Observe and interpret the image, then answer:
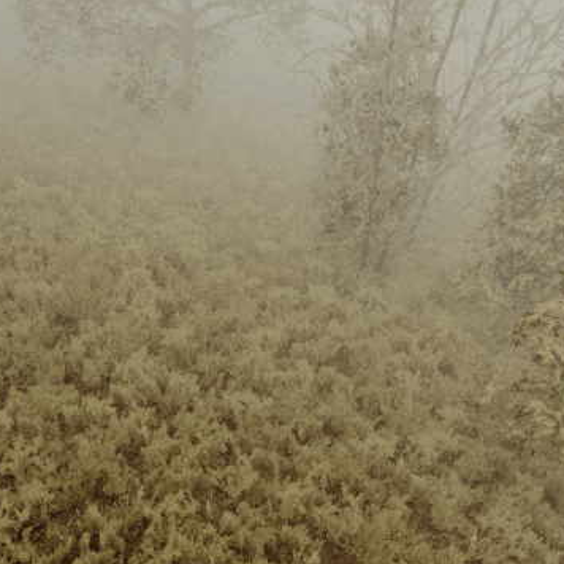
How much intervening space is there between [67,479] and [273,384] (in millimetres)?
2989

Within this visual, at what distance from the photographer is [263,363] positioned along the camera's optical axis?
7.11 metres

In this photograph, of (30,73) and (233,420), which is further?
(30,73)

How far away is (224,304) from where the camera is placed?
28.6ft

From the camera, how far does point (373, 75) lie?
785cm

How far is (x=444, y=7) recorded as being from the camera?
29.9ft

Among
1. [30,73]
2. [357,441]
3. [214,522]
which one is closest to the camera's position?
[214,522]

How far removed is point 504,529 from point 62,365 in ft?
19.2

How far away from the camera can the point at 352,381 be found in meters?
7.33

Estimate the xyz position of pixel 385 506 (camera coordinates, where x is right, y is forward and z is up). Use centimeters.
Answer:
(121, 571, -263)

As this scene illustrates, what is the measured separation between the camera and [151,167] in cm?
1345

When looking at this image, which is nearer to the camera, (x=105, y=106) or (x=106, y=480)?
(x=106, y=480)

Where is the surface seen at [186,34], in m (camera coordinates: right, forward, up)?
(-3.16, 17.49, 8.06)

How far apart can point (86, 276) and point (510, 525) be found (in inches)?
273

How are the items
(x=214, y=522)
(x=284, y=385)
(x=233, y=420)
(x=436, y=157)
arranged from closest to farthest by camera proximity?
(x=214, y=522)
(x=233, y=420)
(x=284, y=385)
(x=436, y=157)

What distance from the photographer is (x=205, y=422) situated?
19.3 feet

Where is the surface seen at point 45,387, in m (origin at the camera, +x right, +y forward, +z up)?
(-2.97, 6.26, -1.34)

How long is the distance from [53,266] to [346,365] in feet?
17.1

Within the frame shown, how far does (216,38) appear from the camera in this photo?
1870 cm

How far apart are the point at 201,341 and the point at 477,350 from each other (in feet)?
15.4

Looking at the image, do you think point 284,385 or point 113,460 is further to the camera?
point 284,385

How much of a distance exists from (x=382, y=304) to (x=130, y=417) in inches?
208

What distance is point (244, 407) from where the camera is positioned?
6261 millimetres
